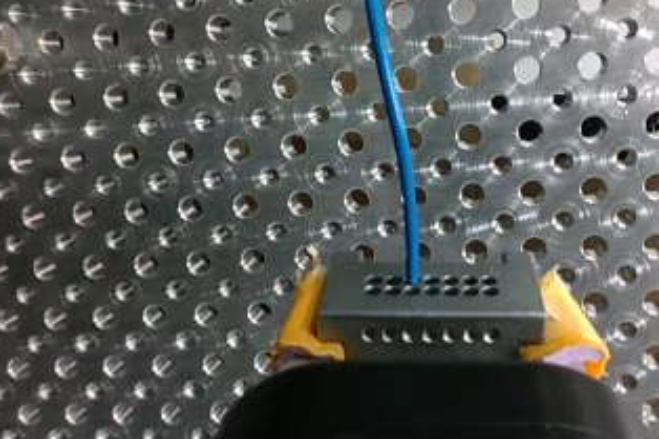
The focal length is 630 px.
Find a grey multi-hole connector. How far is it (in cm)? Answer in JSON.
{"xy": [464, 318], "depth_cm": 11.5}
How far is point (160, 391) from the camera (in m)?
0.24
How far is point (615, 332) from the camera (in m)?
0.22
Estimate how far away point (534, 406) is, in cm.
8.0
